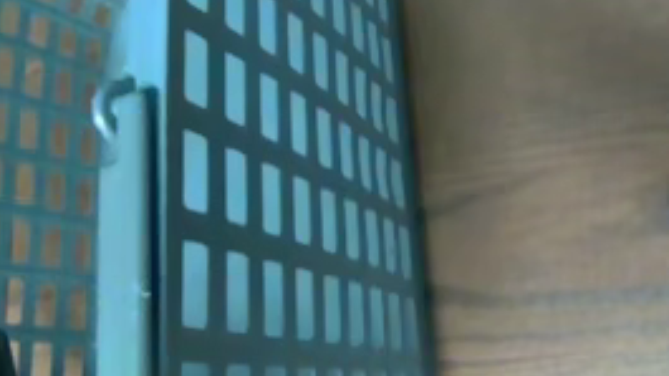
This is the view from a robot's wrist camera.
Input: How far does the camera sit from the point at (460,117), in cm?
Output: Its depth is about 48.0 centimeters.
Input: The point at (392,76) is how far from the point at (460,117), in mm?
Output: It comes to 61 millimeters.
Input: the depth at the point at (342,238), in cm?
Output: The camera is 33.5 centimeters from the point at (342,238).
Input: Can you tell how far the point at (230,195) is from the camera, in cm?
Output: That's 26.6 centimeters.
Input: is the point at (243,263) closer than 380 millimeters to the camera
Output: yes
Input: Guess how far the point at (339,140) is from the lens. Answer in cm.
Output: The point at (339,140) sits about 35.3 centimeters away.
